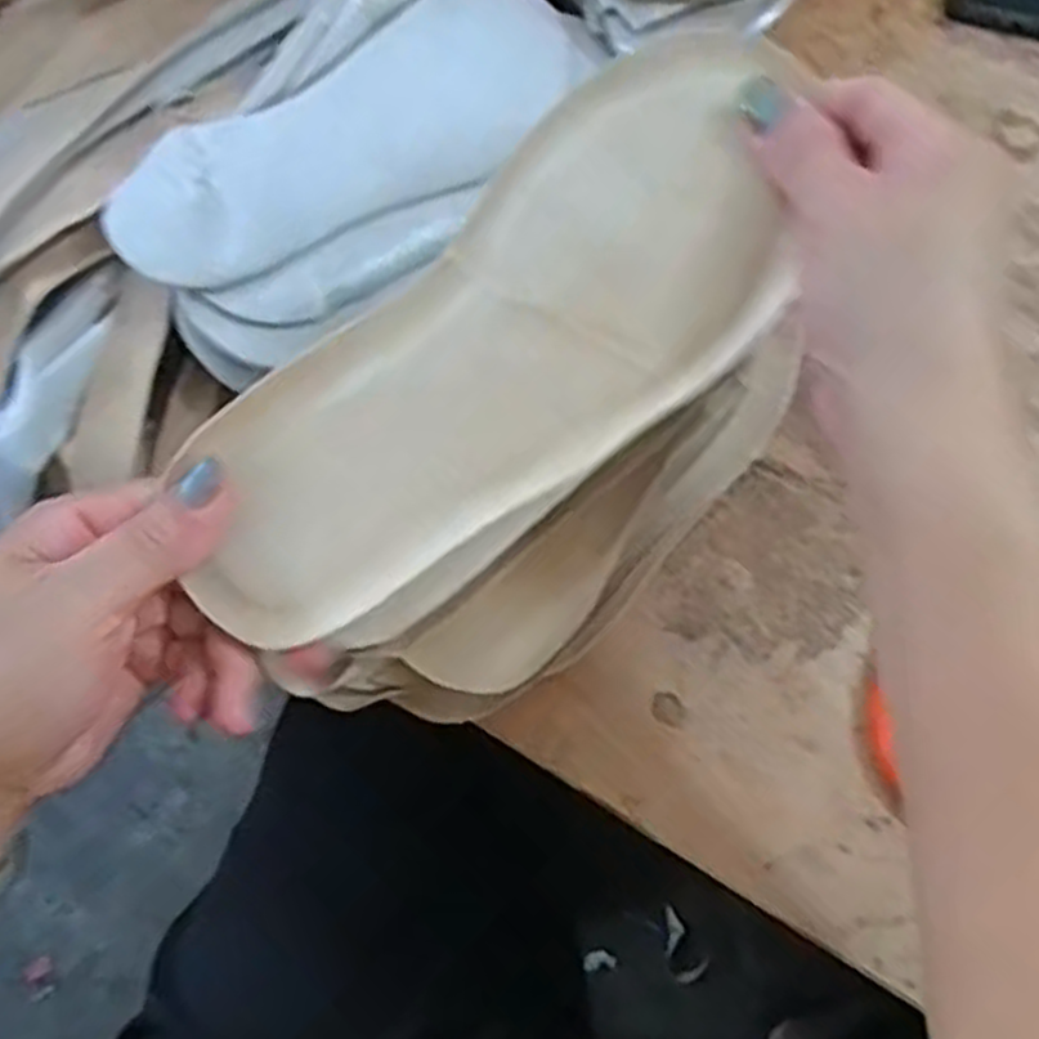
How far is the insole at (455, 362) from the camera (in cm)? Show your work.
Endpoints: (192, 600), (790, 63)
Actual size ≈ 24.6 cm
Apparent size = sqrt((790 - 192)^2 + (600 - 63)^2) = 804 px
Focal length ≈ 990 px
Depth = focal length * actual size / apparent size = 990 * 24.6 / 804 = 30.3 cm
